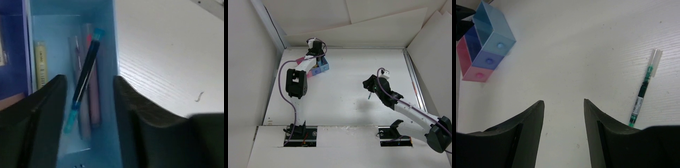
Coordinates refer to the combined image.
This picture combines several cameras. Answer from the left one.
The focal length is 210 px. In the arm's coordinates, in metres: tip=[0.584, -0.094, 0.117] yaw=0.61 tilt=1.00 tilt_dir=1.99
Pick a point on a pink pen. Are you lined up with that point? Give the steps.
Pink pen: pixel (95, 102)
Going straight down, the gripper lands at: (68, 78)
Gap right in the image ≈ 0.031 m
Gap up in the image ≈ -0.028 m
Image right, in the arm's axes = (cos(yaw), sin(yaw)) = (cos(0.61), sin(0.61)) = (0.820, 0.573)
Image up, in the arm's axes = (-sin(yaw), cos(yaw)) = (-0.573, 0.820)
Move = gap right × image right + gap up × image up = 0.031 × (0.820, 0.573) + (-0.028) × (-0.573, 0.820) = (0.041, -0.005) m
Target = tip + move = (0.584, -0.094) + (0.041, -0.005) = (0.625, -0.099) m
Distance to move = √(0.041² + (-0.005)²) = 0.041 m
Lined up (within 0.02 m)? 0.041 ≥ 0.02, so no
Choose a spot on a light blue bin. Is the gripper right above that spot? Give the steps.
Light blue bin: pixel (106, 11)
Going straight down, the gripper lands at: (68, 78)
Gap right in the image ≈ 0.026 m
Gap up in the image ≈ 0.064 m
Image right, in the arm's axes = (cos(yaw), sin(yaw)) = (cos(0.61), sin(0.61)) = (0.820, 0.573)
Image up, in the arm's axes = (-sin(yaw), cos(yaw)) = (-0.573, 0.820)
Move = gap right × image right + gap up × image up = 0.026 × (0.820, 0.573) + 0.064 × (-0.573, 0.820) = (-0.015, 0.067) m
Target = tip + move = (0.584, -0.094) + (-0.015, 0.067) = (0.569, -0.027) m
Distance to move = √((-0.015)² + 0.067²) = 0.069 m
Lined up (within 0.02 m)? 0.069 ≥ 0.02, so no
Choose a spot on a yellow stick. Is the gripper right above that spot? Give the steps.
Yellow stick: pixel (40, 71)
Going straight down, the gripper lands at: (68, 78)
Gap right in the image ≈ -0.032 m
Gap up in the image ≈ 0.007 m
Image right, in the arm's axes = (cos(yaw), sin(yaw)) = (cos(0.61), sin(0.61)) = (0.820, 0.573)
Image up, in the arm's axes = (-sin(yaw), cos(yaw)) = (-0.573, 0.820)
Move = gap right × image right + gap up × image up = -0.032 × (0.820, 0.573) + 0.007 × (-0.573, 0.820) = (-0.030, -0.013) m
Target = tip + move = (0.584, -0.094) + (-0.030, -0.013) = (0.554, -0.107) m
Distance to move = √((-0.030)² + (-0.013)²) = 0.033 m
Lined up (within 0.02 m)? 0.033 ≥ 0.02, so no
